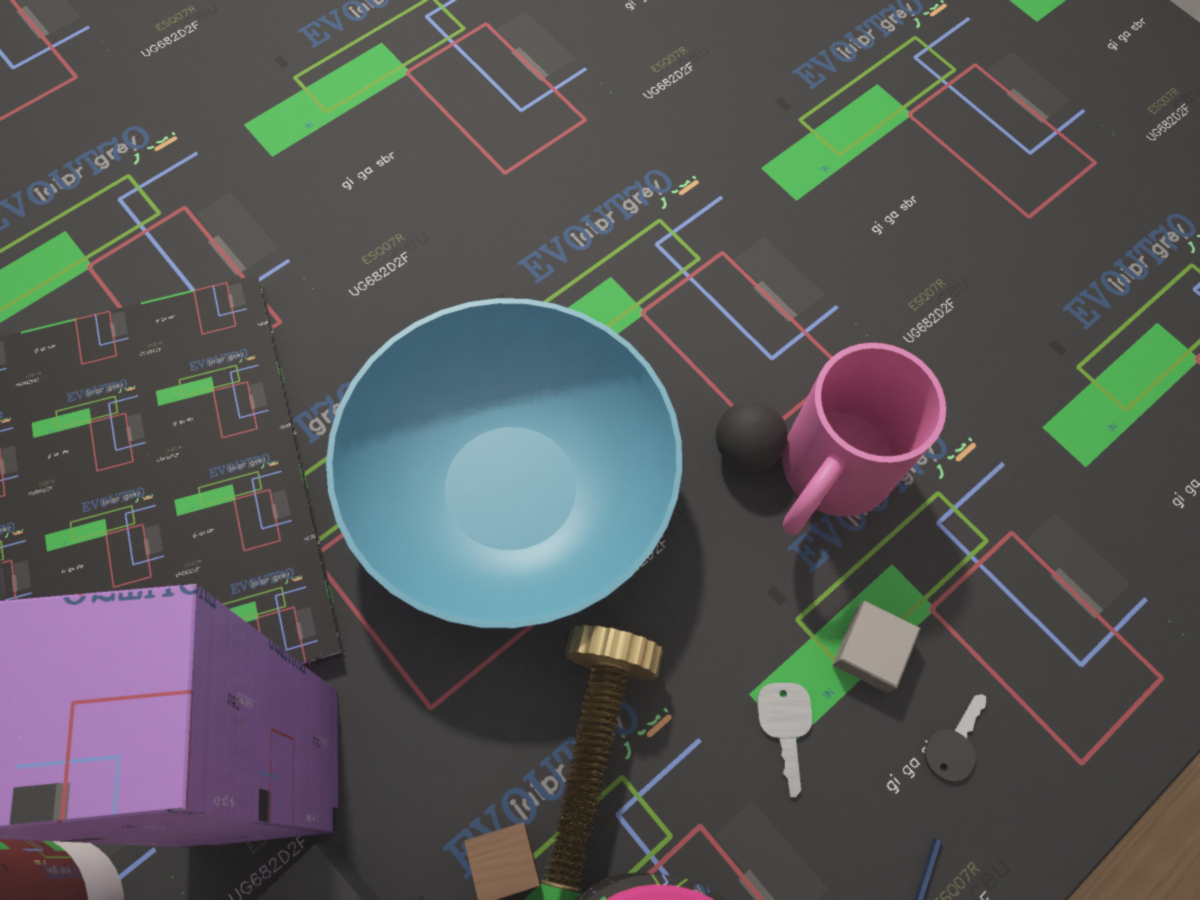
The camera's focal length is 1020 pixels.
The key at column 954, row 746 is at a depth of 525 millimeters.
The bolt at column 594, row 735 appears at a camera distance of 496 millimeters.
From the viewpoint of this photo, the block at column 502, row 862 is 474 millimeters away.
